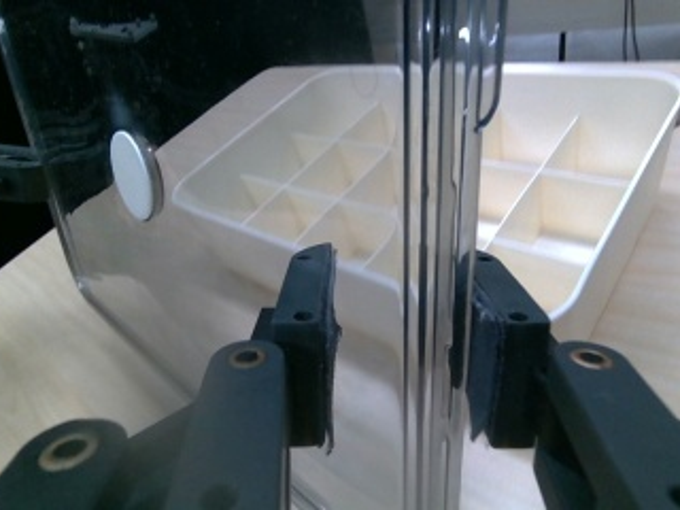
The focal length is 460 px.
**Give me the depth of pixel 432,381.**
8.9 cm

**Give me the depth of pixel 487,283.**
8.8 cm

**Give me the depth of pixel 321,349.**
7.7 cm

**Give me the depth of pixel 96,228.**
26.8 cm

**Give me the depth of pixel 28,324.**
43.2 cm

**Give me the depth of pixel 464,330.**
8.5 cm

